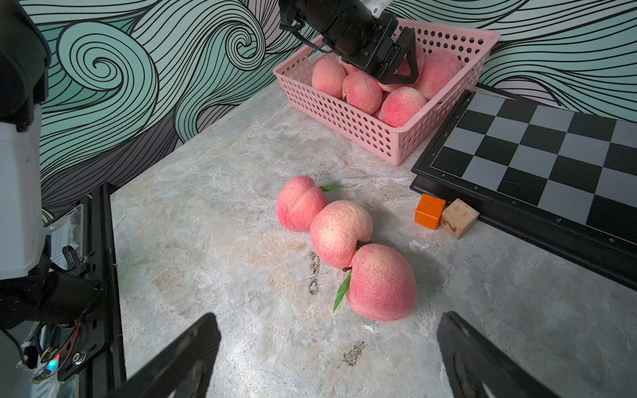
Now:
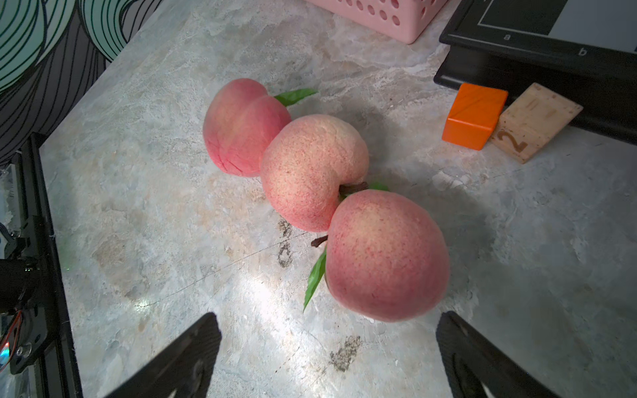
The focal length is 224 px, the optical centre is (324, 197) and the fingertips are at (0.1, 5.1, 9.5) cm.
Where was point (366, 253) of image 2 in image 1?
[374, 271]
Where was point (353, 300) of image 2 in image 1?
[366, 297]
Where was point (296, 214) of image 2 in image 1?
[333, 253]
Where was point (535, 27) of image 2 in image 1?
[455, 172]
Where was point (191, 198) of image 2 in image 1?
[244, 243]
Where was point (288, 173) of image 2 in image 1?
[332, 230]
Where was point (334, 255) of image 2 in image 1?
[357, 273]
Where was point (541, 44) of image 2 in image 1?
[458, 181]
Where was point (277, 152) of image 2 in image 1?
[325, 218]
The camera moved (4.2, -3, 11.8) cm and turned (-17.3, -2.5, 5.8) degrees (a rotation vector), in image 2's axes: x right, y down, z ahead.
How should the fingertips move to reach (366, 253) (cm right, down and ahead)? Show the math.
Match in image 1: (374, 271)
Lens distortion: small
With the camera's turn undone = (374, 271) rotated by (17.3, 2.5, -5.8) degrees = (385, 196)
Parallax in y = 196 - 253 = -57 px
Pixels from centre = 196 - 197 = -1 px
Depth = (focal length · move down - pixels from centre · move ahead) / parallax = (224 · (-3) - (-1) · 11.8) / (-57) = (-672 - (-11.8)) / (-57) = -660.2 / (-57) = 11.6 cm
Right of the camera ≈ 2.2 cm
Down from the camera ≈ 2.7 cm
From the fingertips = (right, down, depth) - fingertips = (2.2, 2.7, 11.6) - (0.1, 5.1, 9.5) = (2.1, -2.4, 2.1) cm
Would the fingertips close on that exact spot? no
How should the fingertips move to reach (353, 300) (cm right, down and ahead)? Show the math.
Match in image 1: (366, 297)
Lens distortion: small
With the camera's turn undone = (366, 297) rotated by (17.3, 2.5, -5.8) degrees = (379, 219)
Parallax in y = 219 - 300 = -81 px
Pixels from centre = 219 - 197 = 22 px
Depth = (focal length · move down - pixels from centre · move ahead) / parallax = (224 · (-3) - 22 · 11.8) / (-81) = (-672 - 259.6) / (-81) = -931.6 / (-81) = 11.5 cm
Right of the camera ≈ 1.5 cm
Down from the camera ≈ 5.0 cm
From the fingertips = (right, down, depth) - fingertips = (1.5, 5.0, 11.5) - (0.1, 5.1, 9.5) = (1.4, -0.1, 2.0) cm
Would the fingertips close on that exact spot? no
